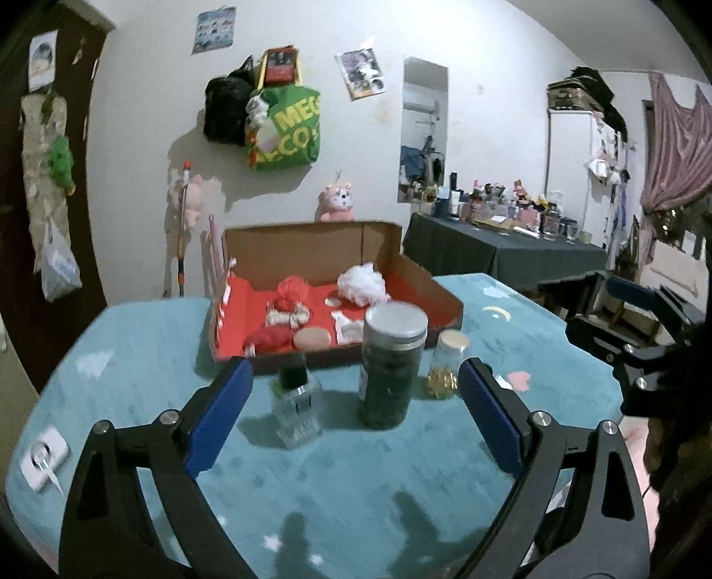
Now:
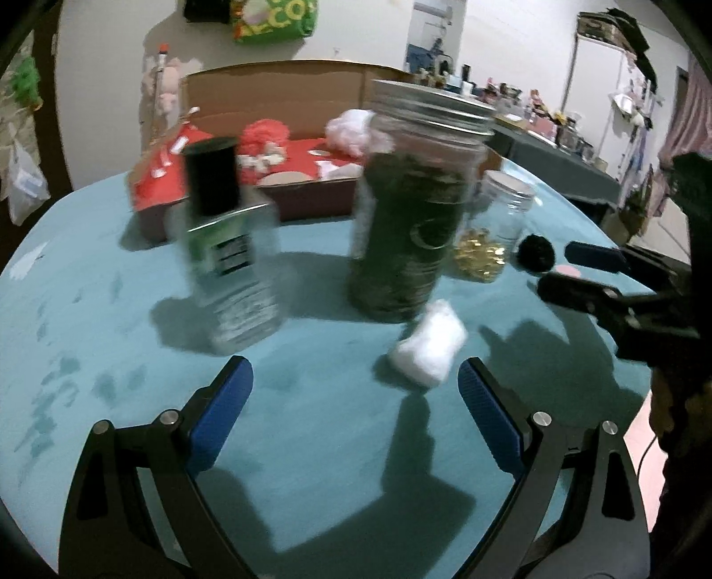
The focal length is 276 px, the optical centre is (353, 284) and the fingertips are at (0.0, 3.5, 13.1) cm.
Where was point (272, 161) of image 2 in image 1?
[301, 319]
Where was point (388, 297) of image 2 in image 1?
[380, 417]
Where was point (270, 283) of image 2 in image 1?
[317, 414]
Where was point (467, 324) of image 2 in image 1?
[431, 429]
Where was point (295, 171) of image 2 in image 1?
[318, 326]
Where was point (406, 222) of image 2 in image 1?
[385, 384]
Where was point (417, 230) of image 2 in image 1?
[390, 388]
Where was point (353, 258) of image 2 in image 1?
[360, 398]
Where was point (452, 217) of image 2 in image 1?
[409, 379]
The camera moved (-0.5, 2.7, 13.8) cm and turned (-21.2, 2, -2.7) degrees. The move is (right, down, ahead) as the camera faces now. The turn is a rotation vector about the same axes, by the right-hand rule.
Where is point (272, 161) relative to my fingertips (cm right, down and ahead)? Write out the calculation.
Match in image 1: (301, 319)
Lens distortion: too large to triangulate
Depth by eye ≈ 26.8 cm
Right of the camera ≈ -8.8 cm
Down from the camera ≈ -13.4 cm
From the fingertips = (right, down, depth) − fingertips = (-8.8, -13.4, 26.8) − (0.0, 3.5, 13.1) = (-8.8, -16.9, 13.7) cm
Between the fingers? no
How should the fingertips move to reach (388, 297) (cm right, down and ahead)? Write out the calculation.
Match in image 1: (380, 417)
Lens distortion: too large to triangulate
Depth by eye ≈ 15.0 cm
Right of the camera = (x − centre x) × depth / focal length = (388 − 353) × 15.0 / 276 = 1.9 cm
Down from the camera = (y − centre y) × depth / focal length = (297 − 284) × 15.0 / 276 = 0.7 cm
From the fingertips = (right, down, depth) − fingertips = (1.9, 0.7, 15.0) − (0.0, 3.5, 13.1) = (1.9, -2.8, 1.9) cm
Between the fingers? no
